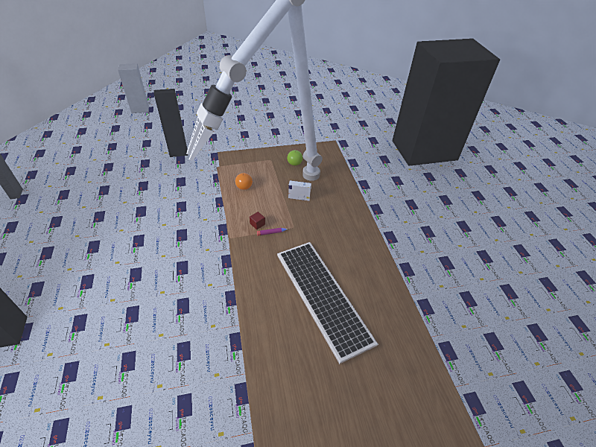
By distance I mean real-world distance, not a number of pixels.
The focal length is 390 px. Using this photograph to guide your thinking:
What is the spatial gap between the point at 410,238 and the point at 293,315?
171.1cm

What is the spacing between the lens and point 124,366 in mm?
2011

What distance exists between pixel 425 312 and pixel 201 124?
1.739 m

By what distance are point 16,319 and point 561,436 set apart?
2.838 meters

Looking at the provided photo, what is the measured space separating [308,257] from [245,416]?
3.328ft

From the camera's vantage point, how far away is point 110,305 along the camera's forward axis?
7.396 ft

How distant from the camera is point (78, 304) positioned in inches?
88.73

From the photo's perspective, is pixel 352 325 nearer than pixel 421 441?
No

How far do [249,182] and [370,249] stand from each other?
0.552 m

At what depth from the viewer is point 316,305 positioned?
1.213 meters

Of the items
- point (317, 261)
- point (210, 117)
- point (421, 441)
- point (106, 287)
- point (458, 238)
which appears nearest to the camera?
point (421, 441)

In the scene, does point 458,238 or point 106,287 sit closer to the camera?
point 106,287

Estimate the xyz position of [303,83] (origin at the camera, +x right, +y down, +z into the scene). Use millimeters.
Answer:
(19, -472, 1301)

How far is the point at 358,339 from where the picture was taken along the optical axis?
3.733ft

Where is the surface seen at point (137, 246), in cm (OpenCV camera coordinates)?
(-106.8, 15.6, 256.3)

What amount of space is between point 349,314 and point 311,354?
0.576ft

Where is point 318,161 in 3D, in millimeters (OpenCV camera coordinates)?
(84, -256, 1587)

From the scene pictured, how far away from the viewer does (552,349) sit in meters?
2.161

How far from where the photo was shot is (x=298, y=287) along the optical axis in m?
1.255

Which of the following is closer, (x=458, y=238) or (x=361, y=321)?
(x=361, y=321)

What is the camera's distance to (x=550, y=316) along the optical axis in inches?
90.76

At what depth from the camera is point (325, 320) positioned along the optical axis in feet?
3.861

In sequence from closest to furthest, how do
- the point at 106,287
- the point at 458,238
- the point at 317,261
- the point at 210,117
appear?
1. the point at 210,117
2. the point at 317,261
3. the point at 106,287
4. the point at 458,238
